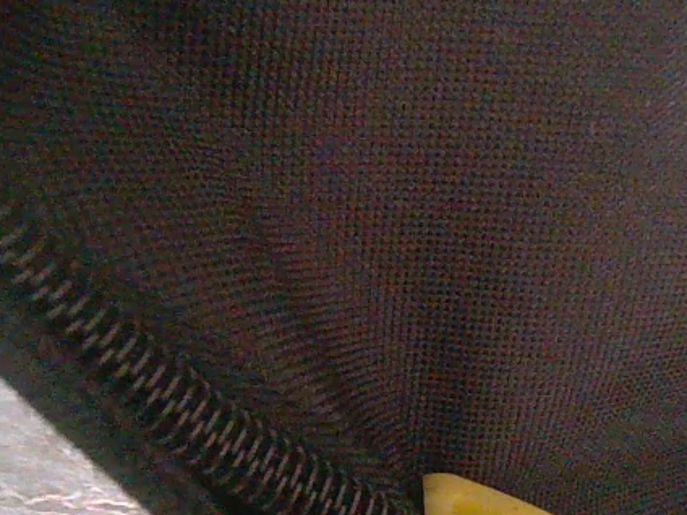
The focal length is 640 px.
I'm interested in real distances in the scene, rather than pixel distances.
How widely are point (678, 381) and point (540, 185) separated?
0.059m

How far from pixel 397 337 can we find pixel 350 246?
0.071 ft

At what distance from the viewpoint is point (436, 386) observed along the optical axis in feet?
0.434

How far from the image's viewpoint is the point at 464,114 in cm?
12.2

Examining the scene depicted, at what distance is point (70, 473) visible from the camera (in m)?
0.186

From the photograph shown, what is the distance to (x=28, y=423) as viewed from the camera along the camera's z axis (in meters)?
0.180

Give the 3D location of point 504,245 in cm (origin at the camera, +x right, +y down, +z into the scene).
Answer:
(3.3, -0.2, 12.9)

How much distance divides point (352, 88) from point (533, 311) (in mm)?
59

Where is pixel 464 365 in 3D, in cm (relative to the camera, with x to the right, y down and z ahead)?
(2.6, 2.3, 13.3)

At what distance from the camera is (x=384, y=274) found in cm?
12.5

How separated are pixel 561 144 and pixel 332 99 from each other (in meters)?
0.047

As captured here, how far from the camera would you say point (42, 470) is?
184 millimetres

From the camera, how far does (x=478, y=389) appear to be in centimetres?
13.3

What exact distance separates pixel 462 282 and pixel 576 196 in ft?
0.099

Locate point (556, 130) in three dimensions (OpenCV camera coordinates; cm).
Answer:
(4.3, -2.6, 12.6)

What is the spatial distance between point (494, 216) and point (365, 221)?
2.7 cm

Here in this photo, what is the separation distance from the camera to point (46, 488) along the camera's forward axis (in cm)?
18.5

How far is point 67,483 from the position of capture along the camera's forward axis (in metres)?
0.186
